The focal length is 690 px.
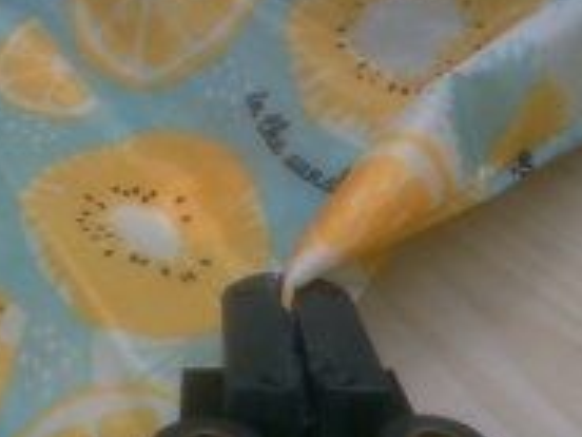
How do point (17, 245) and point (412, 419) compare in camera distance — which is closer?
point (412, 419)

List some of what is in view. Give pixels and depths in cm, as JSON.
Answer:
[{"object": "fabric", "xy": [368, 201], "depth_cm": 10.4}]

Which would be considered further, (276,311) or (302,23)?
(302,23)

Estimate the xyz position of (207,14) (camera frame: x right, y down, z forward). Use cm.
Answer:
(-2.1, -5.1, 17.6)

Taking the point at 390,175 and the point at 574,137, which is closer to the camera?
the point at 390,175

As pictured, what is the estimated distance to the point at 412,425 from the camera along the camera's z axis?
0.071 meters

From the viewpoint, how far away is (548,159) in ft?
0.491

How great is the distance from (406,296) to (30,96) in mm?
104

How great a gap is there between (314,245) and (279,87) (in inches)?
2.92

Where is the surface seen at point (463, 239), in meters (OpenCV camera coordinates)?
(0.036, 0.005, 0.150)

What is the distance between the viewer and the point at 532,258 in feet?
0.489

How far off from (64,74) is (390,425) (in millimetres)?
137

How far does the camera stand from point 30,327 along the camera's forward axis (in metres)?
0.128

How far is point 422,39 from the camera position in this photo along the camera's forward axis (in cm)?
17.0

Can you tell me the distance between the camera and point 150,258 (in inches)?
5.49

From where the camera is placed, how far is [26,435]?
11.1cm

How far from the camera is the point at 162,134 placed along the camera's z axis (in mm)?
166

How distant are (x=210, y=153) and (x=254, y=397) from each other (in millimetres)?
97
